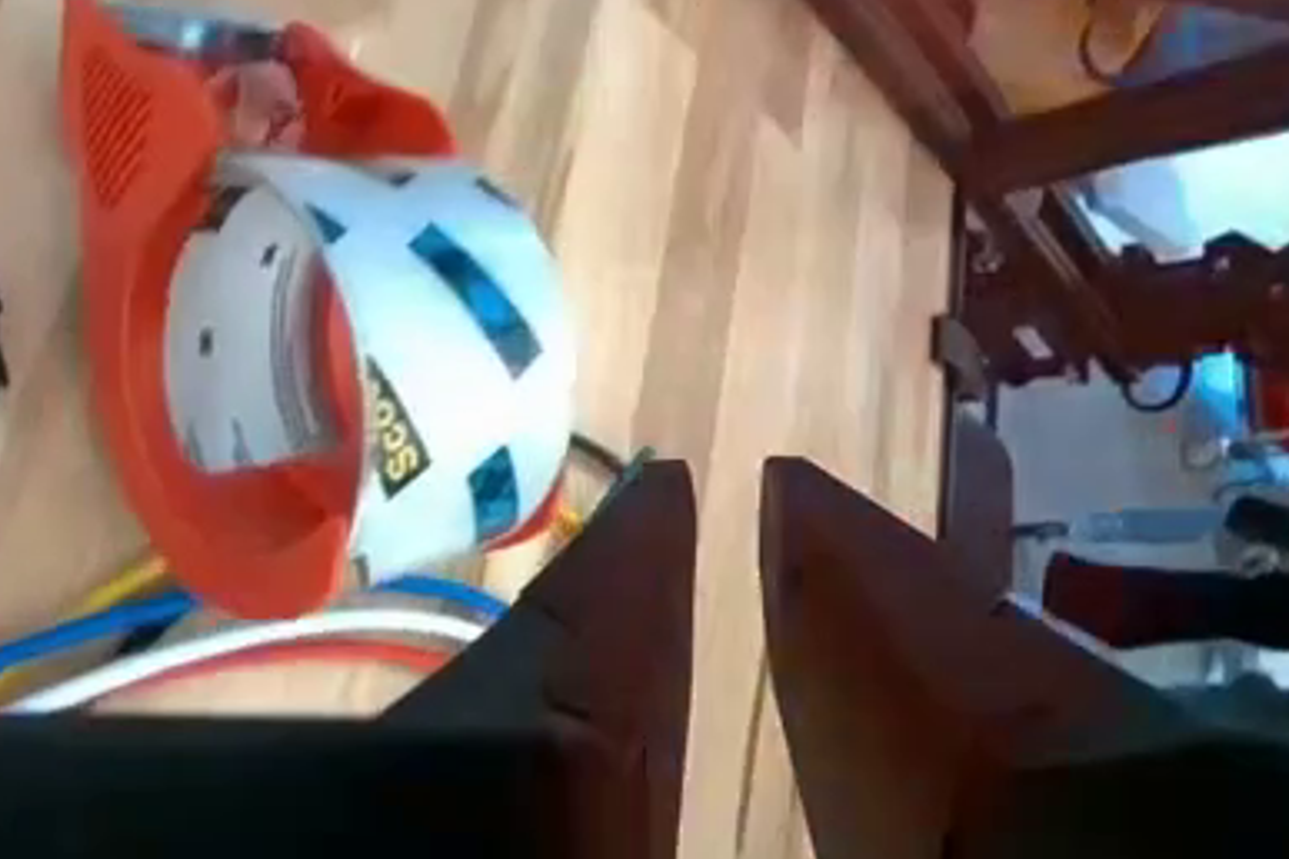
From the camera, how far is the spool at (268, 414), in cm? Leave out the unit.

22.5

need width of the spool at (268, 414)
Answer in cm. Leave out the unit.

9.3

